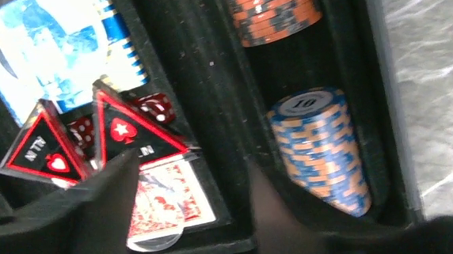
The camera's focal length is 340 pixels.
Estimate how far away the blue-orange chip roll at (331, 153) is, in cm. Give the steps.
Actual span ~ 3.8 cm
Opposite edges: (285, 166), (358, 146)
Span in pixels = sqrt((358 - 285)**2 + (166 - 146)**2) = 76 px
Depth = focal length * actual span / span in pixels = 340 * 3.8 / 76 = 17.0 cm
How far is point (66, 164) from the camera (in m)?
0.21
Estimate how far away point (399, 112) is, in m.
0.15
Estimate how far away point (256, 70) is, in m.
0.19
